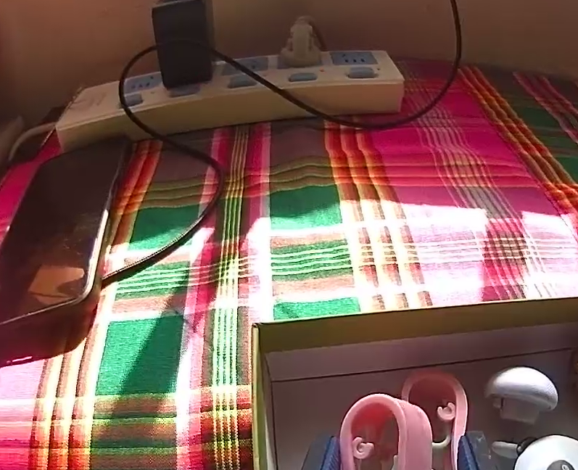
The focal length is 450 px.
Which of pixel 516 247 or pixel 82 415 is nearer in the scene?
pixel 82 415

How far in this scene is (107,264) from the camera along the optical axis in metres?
0.215

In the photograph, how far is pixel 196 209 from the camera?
24.3 centimetres

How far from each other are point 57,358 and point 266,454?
11.5 centimetres

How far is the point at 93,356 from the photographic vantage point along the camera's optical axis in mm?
175

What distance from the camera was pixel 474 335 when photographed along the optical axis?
0.143 metres

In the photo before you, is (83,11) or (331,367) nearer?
(331,367)

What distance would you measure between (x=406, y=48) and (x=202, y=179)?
0.841 ft

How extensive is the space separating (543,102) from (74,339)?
1.297 feet

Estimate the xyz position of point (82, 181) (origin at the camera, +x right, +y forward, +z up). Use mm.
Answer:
(-130, 259, 38)

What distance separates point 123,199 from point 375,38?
0.903 ft

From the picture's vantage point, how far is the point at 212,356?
17.0 centimetres

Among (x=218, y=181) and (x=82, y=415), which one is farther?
(x=218, y=181)

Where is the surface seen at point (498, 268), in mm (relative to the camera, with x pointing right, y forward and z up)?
(98, 194, -13)

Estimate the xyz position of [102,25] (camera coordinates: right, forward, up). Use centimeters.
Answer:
(-18.8, 37.3, 20.6)

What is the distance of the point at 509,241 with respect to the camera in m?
0.203

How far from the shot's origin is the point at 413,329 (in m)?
0.140

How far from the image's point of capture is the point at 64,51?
383 millimetres

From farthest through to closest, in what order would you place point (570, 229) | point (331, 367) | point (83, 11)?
1. point (83, 11)
2. point (570, 229)
3. point (331, 367)

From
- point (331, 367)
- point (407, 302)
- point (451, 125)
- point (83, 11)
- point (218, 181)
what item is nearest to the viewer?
point (331, 367)

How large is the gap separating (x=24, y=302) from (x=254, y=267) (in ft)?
0.377

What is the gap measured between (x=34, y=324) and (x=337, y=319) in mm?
143

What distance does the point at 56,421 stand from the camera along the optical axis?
153mm
